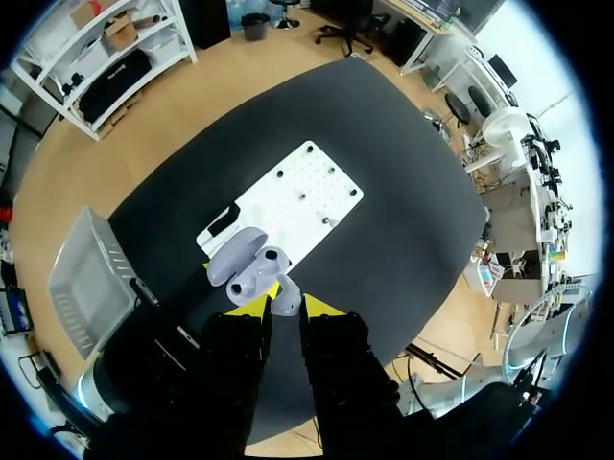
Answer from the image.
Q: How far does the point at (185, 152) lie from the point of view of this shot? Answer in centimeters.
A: 36.8 cm.
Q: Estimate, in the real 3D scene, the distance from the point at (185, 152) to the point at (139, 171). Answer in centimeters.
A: 112.9 cm.
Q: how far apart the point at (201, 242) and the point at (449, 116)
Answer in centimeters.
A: 238.1 cm.
